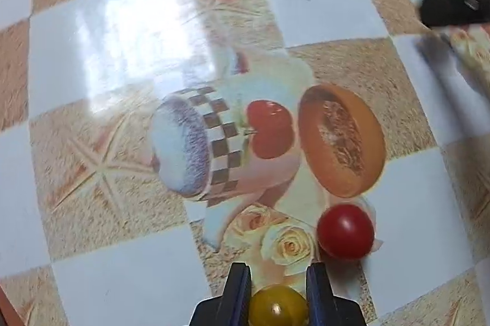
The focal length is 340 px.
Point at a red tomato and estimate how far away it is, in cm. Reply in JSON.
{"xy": [346, 233], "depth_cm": 12.1}
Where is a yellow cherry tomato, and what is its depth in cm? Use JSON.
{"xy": [276, 309], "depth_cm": 10.7}
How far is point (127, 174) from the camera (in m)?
0.126
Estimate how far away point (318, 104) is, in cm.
14.8
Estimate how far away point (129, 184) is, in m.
0.126
